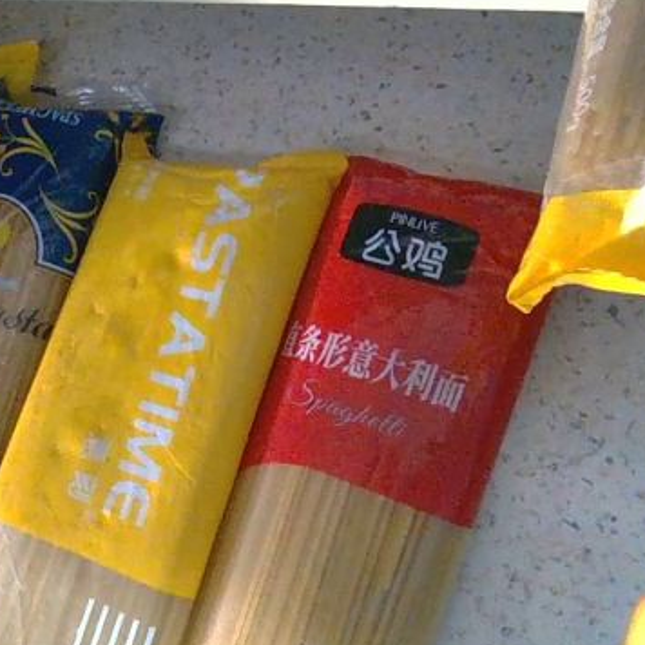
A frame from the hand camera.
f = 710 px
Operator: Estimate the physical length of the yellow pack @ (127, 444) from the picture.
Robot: 13.8 cm.
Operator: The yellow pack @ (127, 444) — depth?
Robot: 23.6 cm.
